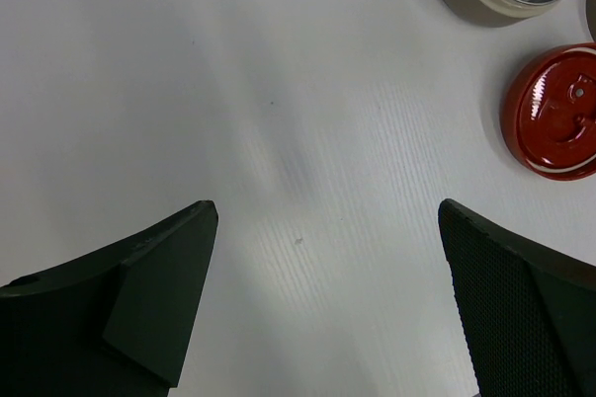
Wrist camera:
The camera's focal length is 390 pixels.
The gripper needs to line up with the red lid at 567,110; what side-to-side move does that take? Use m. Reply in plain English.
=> I need to move sideways to line up with the red lid at 567,110, and the move is 0.212 m right.
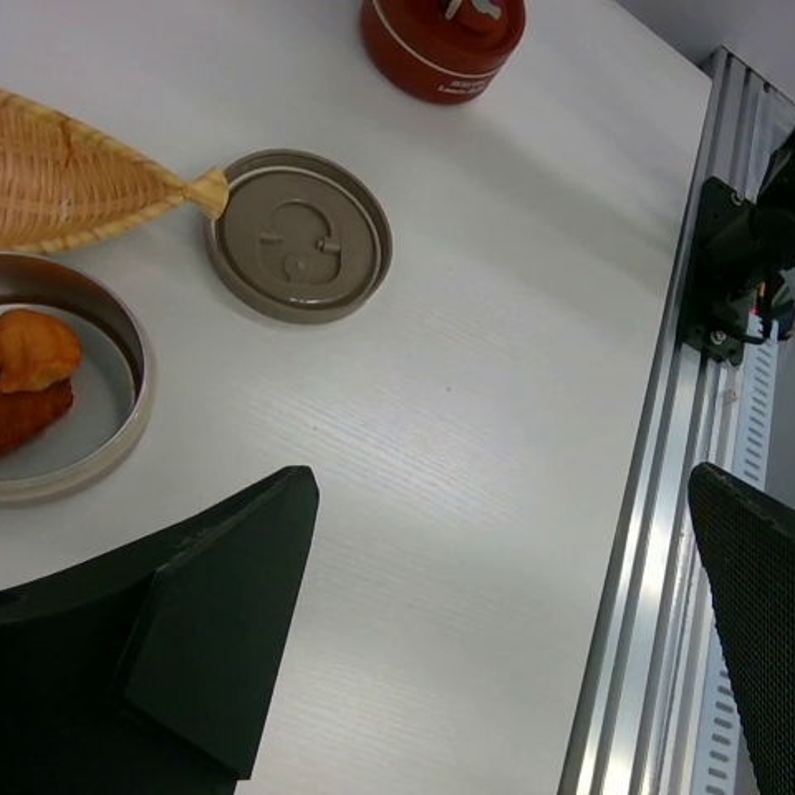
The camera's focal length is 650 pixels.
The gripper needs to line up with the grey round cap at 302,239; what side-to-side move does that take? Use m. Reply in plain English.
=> I need to move sideways to line up with the grey round cap at 302,239, and the move is 0.127 m left.
